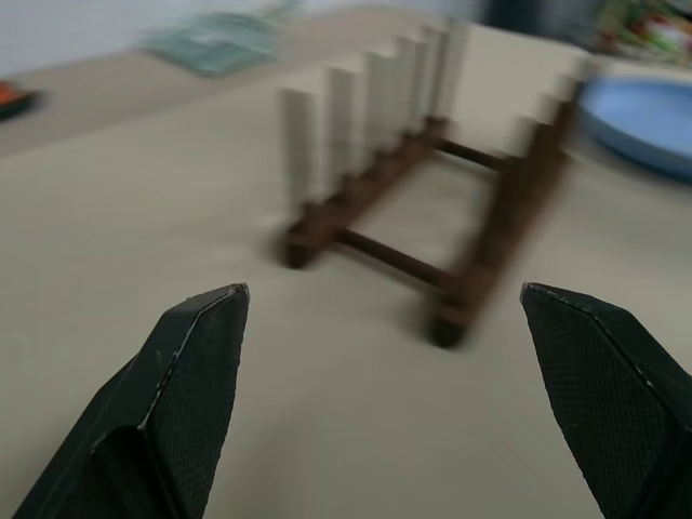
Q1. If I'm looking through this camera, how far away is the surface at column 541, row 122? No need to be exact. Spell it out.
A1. eight inches

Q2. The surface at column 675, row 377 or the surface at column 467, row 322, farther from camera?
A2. the surface at column 467, row 322

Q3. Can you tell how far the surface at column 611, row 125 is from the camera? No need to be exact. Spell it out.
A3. fourteen inches

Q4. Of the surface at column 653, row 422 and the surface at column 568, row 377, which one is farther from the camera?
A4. the surface at column 568, row 377

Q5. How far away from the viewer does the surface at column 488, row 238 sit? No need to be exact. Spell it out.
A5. nine inches

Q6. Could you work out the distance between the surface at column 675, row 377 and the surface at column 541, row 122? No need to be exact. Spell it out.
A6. seven inches

